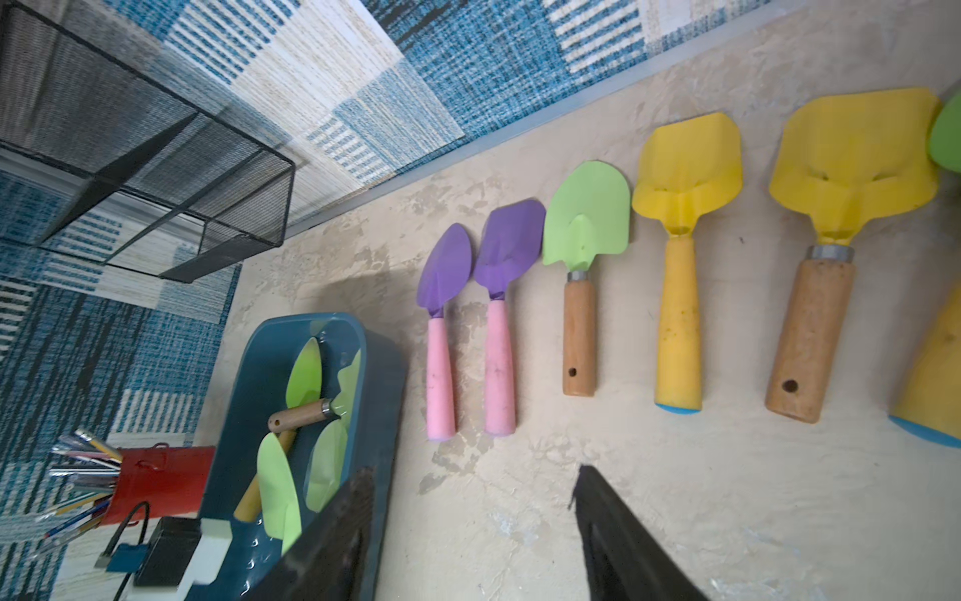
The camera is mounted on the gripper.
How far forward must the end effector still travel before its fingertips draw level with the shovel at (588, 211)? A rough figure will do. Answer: 0.22 meters
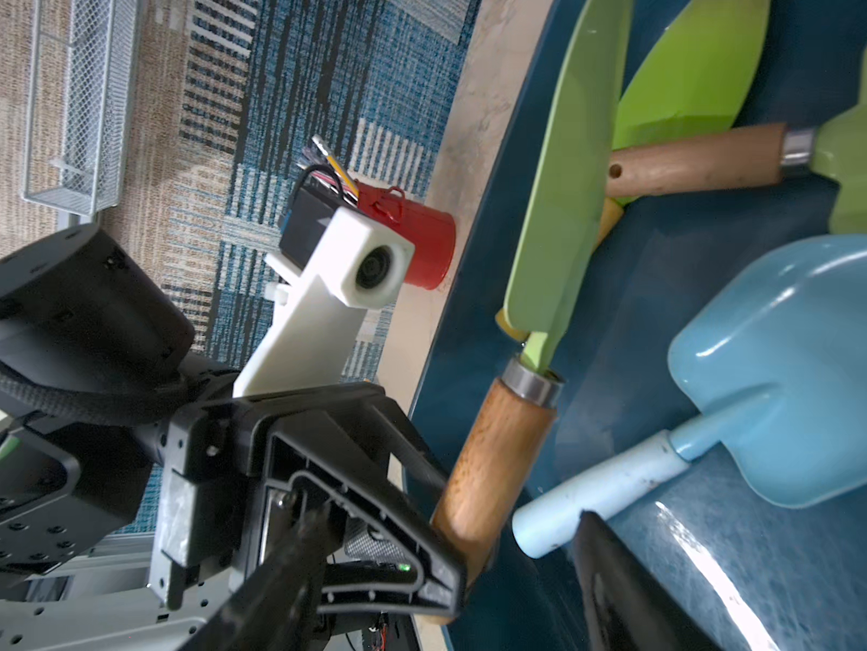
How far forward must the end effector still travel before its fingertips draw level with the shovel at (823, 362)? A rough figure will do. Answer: 0.05 meters
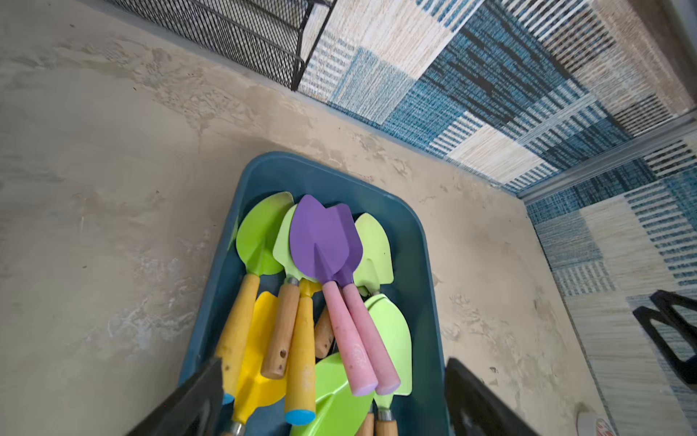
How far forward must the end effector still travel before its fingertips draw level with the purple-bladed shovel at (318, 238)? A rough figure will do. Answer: 0.20 meters
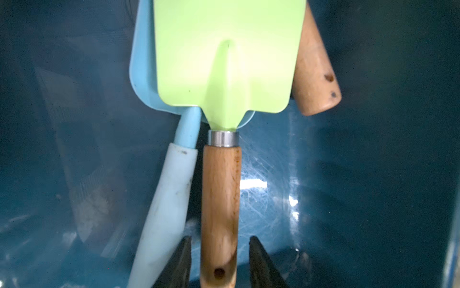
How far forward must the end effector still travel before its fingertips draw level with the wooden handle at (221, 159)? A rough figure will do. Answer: 0.01 meters
